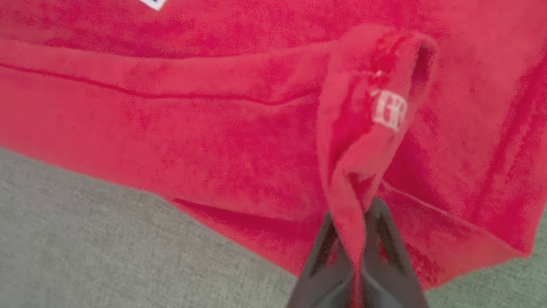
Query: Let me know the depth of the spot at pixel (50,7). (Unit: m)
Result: 0.174 m
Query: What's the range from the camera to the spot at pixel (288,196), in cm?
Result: 13.4 cm
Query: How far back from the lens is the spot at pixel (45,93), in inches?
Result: 6.8 in
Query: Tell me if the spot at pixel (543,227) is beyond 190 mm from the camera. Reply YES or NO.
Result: NO
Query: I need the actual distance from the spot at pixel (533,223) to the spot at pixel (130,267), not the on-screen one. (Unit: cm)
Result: 14.4 cm
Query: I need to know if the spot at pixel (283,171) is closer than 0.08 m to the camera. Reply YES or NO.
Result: NO
